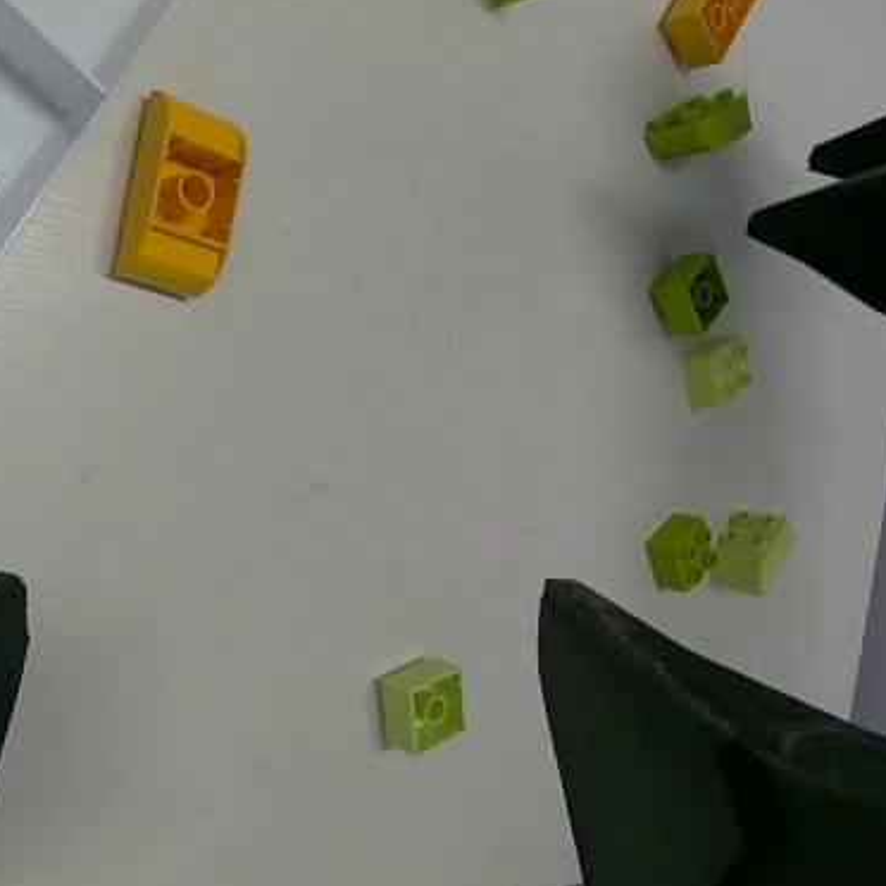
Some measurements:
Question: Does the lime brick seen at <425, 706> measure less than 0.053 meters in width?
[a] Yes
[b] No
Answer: [a] Yes

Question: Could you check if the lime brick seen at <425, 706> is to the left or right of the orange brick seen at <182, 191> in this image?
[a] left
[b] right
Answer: [b] right

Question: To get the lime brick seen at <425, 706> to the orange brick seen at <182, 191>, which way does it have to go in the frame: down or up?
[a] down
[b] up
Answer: [b] up

